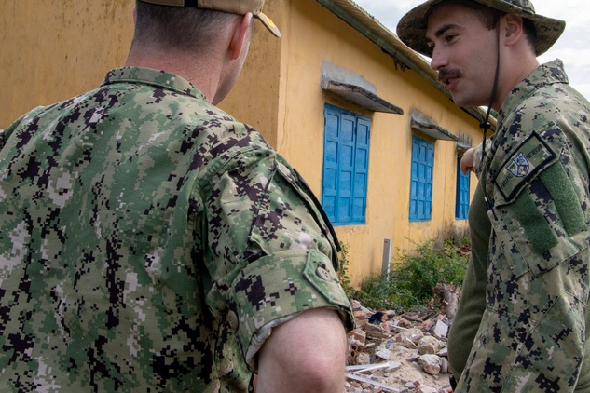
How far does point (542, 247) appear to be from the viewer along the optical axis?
153 centimetres

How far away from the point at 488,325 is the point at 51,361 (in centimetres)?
101

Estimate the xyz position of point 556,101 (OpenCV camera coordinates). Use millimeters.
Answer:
(685, -251, 1683)

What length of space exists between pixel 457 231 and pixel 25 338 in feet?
48.9

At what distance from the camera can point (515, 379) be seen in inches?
60.4

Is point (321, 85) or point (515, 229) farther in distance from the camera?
point (321, 85)

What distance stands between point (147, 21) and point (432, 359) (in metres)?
4.89

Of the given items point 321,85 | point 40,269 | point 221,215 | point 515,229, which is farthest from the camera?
point 321,85

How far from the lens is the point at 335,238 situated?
1.13 meters

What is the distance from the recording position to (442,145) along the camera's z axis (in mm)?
14005

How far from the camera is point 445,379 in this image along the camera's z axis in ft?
17.8

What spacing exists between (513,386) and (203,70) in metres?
1.01

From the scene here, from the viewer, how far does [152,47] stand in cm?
127

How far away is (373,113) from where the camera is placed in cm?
909

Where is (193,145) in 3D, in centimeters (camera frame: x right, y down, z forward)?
(-17, -9, 110)

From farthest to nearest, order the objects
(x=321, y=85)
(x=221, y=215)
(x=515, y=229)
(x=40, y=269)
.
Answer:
(x=321, y=85)
(x=515, y=229)
(x=40, y=269)
(x=221, y=215)

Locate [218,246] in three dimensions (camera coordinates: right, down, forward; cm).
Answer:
(-12, 8, 103)

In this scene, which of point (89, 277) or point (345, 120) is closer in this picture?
point (89, 277)

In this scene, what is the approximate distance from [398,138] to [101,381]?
9513mm

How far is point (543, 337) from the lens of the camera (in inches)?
59.4

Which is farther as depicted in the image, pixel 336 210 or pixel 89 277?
pixel 336 210

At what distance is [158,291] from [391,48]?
8267 mm

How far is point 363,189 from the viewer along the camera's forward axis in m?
8.96
